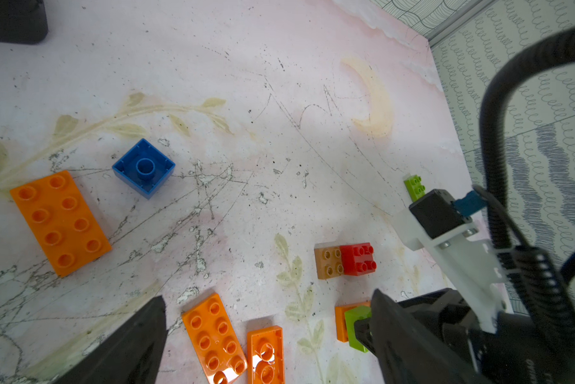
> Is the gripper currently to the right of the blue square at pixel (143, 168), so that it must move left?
Yep.
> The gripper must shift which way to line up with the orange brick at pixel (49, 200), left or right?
Going by the photo, left.
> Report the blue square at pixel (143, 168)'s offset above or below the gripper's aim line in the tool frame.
The gripper should go 2.1 centimetres up.
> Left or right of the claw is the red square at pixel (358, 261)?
Right, as far as I can tell.
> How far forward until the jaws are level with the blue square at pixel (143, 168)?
About 10.0 centimetres, forward only.
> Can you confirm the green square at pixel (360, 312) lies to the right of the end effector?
Yep.
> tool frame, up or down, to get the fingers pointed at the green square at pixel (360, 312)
Go down.
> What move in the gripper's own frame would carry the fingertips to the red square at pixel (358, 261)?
Shift 10.1 centimetres right, 9.3 centimetres down and 12.0 centimetres forward.
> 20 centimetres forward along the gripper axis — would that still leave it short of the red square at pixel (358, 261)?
Nope.
